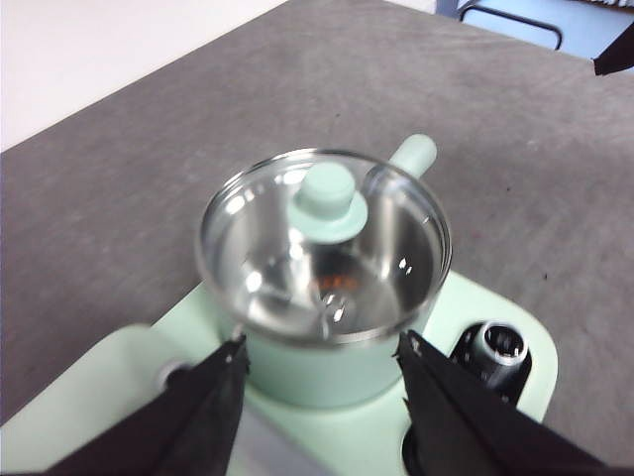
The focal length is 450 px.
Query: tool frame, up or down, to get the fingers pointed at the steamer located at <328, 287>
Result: down
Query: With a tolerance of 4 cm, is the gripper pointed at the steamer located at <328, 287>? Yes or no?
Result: no
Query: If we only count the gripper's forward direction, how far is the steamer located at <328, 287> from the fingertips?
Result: roughly 0.17 m
